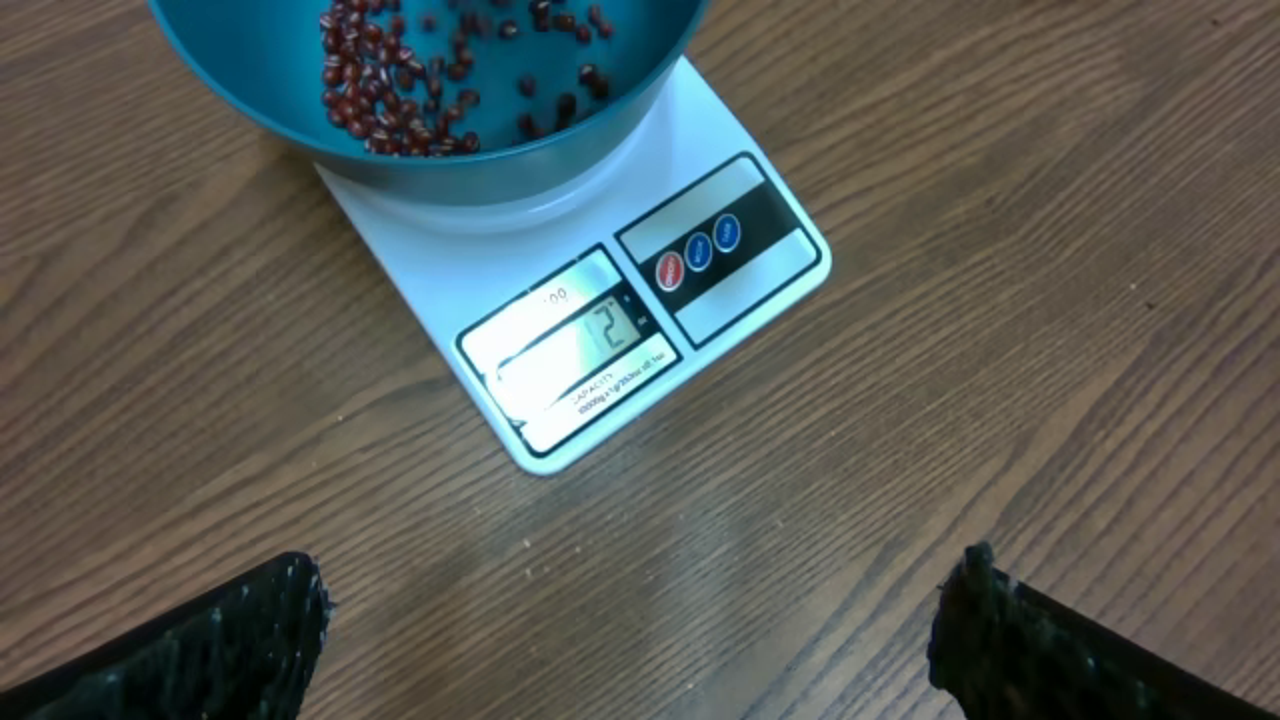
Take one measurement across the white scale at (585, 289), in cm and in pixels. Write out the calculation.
Actual size ≈ 15.0 cm
Edge pixels: (427, 329), (734, 118)
Size in pixels = √((734 − 427)² + (329 − 118)²) = 373 px
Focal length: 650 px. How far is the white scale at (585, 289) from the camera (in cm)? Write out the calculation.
Distance from the camera = focal length × actual size ÷ size in pixels = 650 × 15.0 ÷ 373 = 26.1 cm
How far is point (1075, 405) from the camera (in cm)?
27.5
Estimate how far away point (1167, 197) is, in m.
0.30
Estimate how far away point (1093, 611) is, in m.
0.26
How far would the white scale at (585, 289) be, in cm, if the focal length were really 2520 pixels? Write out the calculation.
Distance from the camera = focal length × actual size ÷ size in pixels = 2520 × 15.0 ÷ 373 = 101.3 cm
